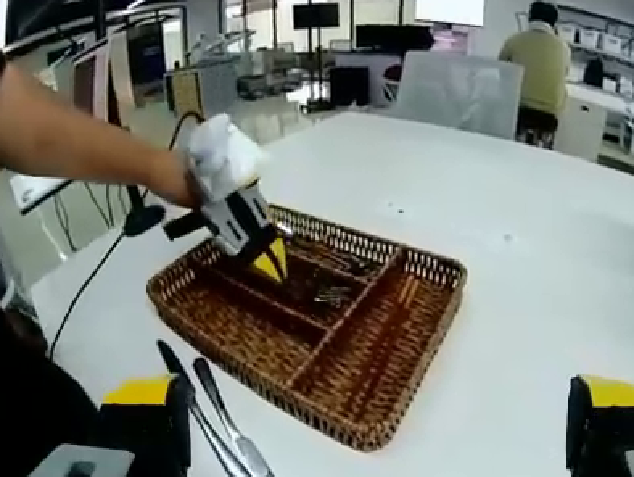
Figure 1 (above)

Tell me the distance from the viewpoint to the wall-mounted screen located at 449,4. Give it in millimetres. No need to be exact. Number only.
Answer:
2348
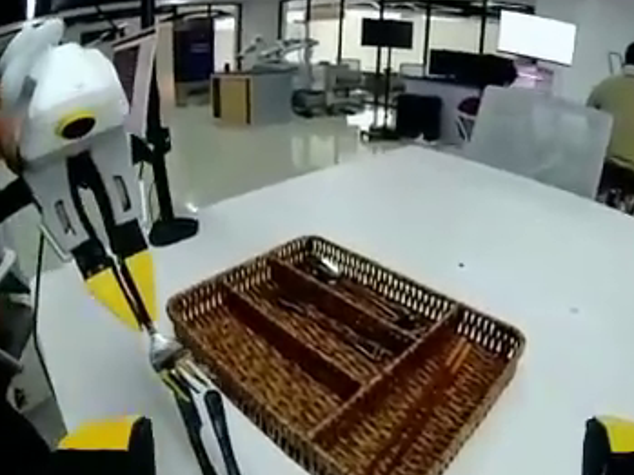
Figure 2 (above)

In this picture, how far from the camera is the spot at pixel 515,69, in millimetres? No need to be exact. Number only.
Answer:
2602
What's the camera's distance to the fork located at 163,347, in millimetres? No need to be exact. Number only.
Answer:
194
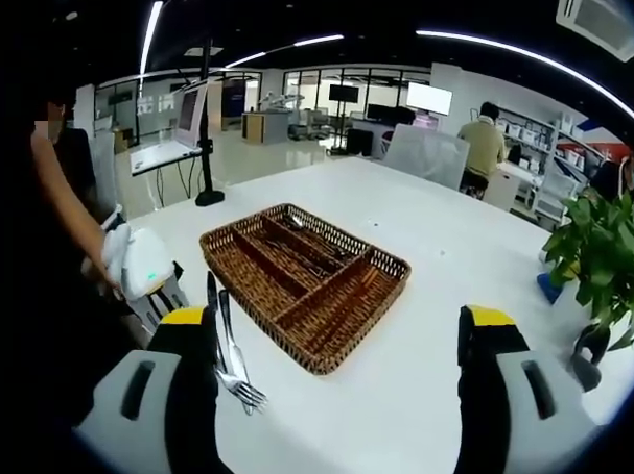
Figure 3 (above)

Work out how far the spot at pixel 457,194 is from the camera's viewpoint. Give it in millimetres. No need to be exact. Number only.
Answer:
880
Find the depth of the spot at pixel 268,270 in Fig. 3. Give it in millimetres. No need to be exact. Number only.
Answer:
403
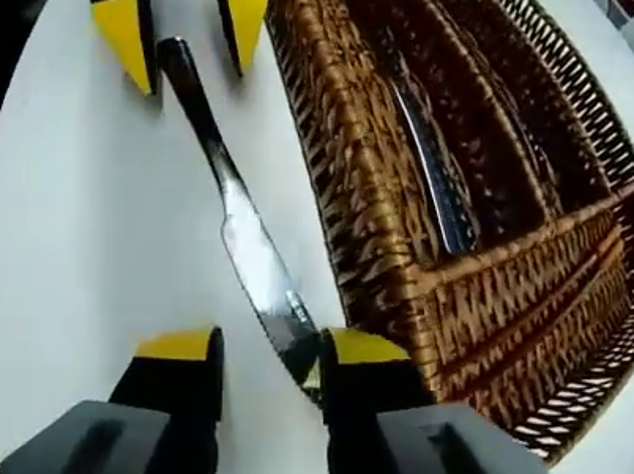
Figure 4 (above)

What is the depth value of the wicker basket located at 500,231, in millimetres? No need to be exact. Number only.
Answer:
150
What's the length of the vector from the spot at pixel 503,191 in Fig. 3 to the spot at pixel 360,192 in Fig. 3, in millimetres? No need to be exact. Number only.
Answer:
2380
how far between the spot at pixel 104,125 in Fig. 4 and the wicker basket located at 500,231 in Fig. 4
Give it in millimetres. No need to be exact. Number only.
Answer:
206
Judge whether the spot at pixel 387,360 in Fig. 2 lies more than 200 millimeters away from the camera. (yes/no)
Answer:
yes
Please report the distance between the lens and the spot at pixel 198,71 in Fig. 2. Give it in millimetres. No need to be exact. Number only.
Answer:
5958
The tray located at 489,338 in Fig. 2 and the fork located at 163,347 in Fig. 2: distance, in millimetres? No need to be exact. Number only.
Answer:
359
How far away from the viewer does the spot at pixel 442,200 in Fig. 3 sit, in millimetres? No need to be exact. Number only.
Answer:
813
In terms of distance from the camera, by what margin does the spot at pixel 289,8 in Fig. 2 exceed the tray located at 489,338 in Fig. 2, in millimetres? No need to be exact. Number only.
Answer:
5624
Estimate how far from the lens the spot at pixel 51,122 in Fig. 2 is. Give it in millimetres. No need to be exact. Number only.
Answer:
176
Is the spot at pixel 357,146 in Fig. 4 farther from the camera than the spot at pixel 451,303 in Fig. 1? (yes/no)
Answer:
no
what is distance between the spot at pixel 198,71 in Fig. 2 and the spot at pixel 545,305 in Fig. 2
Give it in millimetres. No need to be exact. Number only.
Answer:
6657
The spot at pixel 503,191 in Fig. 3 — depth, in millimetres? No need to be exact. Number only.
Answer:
1927
